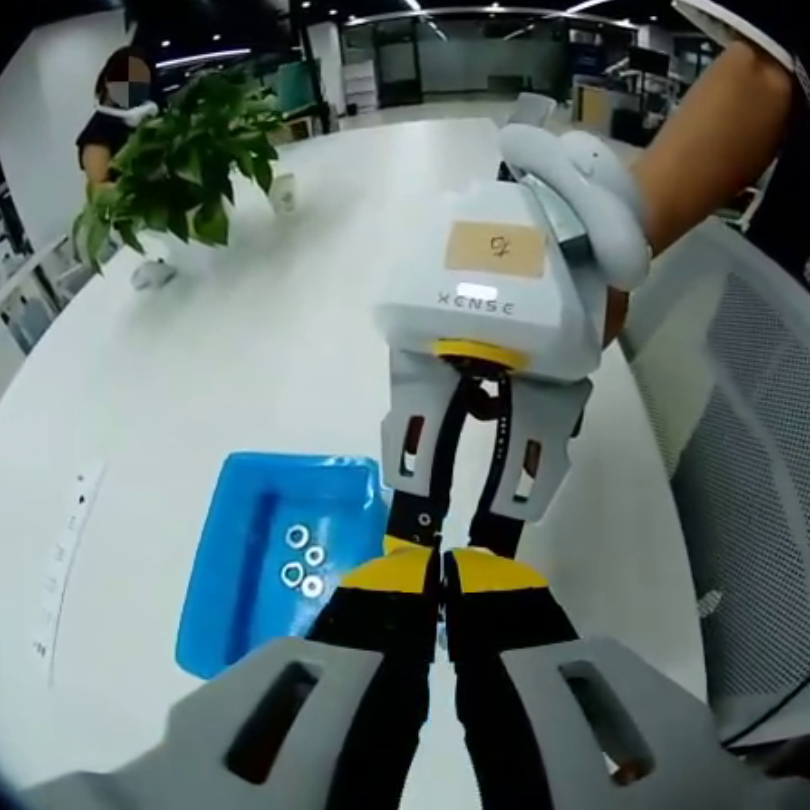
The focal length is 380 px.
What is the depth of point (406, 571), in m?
0.09
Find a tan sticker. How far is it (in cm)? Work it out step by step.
Pixel: (481, 247)
Edge pixels: (449, 245), (545, 252)
Span in pixels = √((545 - 449)² + (252 - 245)²) = 96 px
True span ≈ 2.4 cm
Distance from the camera = focal length · true span / span in pixels = 380 · 2.4 / 96 = 9.5 cm
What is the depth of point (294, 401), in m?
0.35
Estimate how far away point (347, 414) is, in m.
0.34
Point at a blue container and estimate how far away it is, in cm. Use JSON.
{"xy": [272, 497], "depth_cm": 27.7}
